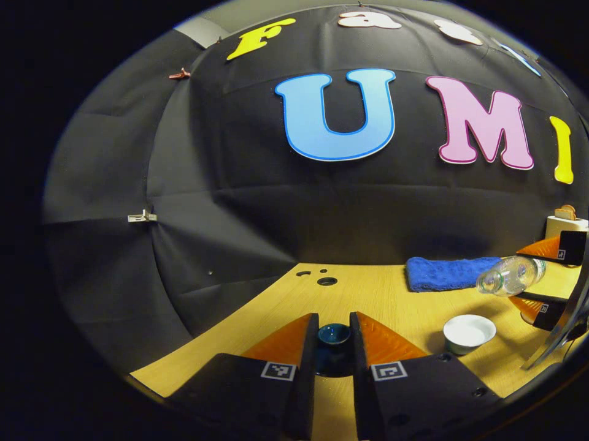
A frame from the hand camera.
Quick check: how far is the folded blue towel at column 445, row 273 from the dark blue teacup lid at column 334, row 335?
447 millimetres
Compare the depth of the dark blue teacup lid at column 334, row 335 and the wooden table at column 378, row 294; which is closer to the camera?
The dark blue teacup lid
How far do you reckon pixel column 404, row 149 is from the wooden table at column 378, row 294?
406 millimetres
